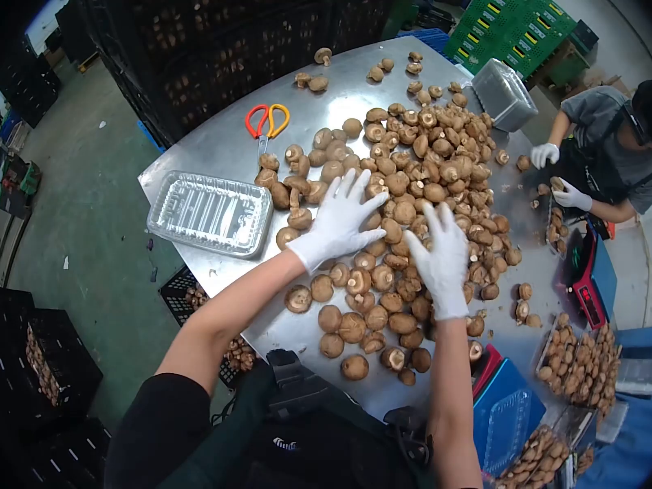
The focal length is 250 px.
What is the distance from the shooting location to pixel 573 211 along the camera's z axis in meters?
0.572

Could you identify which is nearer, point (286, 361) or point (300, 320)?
point (286, 361)

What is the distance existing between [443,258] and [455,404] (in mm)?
227

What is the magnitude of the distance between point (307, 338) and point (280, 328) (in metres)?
0.054

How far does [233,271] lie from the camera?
1.503 ft

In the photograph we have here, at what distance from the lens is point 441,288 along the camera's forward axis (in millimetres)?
341

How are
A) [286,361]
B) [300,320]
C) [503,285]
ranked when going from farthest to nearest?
[503,285]
[300,320]
[286,361]

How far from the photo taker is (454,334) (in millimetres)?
315

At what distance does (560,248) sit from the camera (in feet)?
1.750

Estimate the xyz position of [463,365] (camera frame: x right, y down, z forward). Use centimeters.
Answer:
(20.0, 17.9, 29.5)

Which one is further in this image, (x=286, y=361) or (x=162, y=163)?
(x=162, y=163)

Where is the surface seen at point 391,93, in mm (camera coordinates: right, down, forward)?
(180, -429, 596)

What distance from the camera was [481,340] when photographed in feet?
1.531

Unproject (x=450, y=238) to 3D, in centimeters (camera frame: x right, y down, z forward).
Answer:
(20.1, -1.0, 36.9)

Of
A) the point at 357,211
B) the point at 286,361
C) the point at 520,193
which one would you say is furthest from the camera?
the point at 520,193

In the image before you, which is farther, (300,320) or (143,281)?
(143,281)

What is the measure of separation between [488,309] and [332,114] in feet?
1.996

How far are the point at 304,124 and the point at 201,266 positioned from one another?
387 millimetres

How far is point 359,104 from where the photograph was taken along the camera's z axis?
0.571 m

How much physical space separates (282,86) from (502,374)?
856mm

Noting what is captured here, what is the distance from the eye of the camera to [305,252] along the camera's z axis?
0.363m

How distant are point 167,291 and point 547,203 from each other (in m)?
1.503

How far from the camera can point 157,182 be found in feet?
1.527
